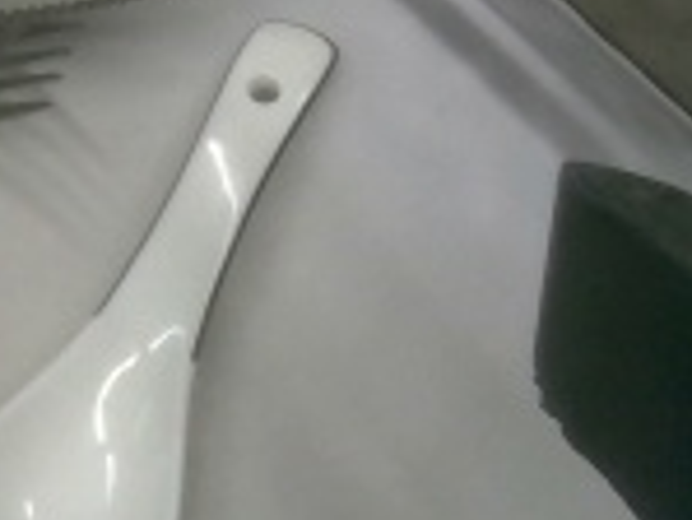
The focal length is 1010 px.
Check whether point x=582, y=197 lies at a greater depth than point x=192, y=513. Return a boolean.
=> false
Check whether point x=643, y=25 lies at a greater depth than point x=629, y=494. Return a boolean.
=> true
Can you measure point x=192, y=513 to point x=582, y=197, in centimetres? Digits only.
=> 10.3
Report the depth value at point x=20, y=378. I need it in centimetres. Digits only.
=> 17.5
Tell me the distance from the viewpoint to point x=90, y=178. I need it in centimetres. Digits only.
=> 18.7
